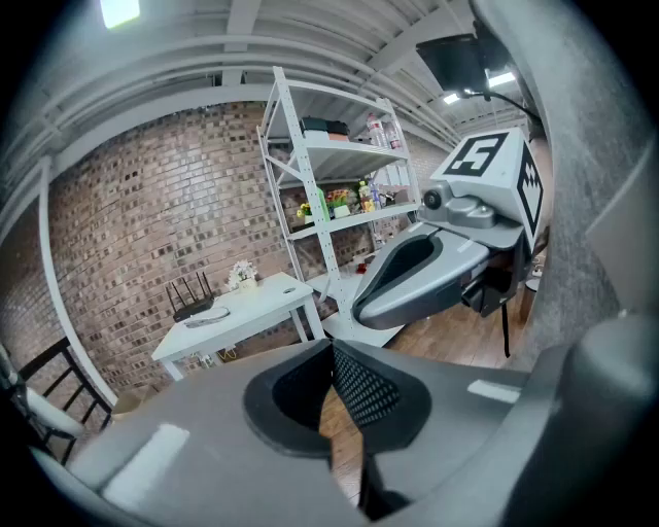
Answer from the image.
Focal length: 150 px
Query: Which is at a greater distance from the camera, pixel (254, 218) or pixel (446, 264)?
A) pixel (446, 264)
B) pixel (254, 218)
Result: B
Query: Would pixel (436, 321) be more than 54 centimeters from the camera in this shot?
A) No
B) Yes
Result: B
Query: Pixel (193, 331) and pixel (305, 199): which is further from the camera?
A) pixel (305, 199)
B) pixel (193, 331)
Result: A
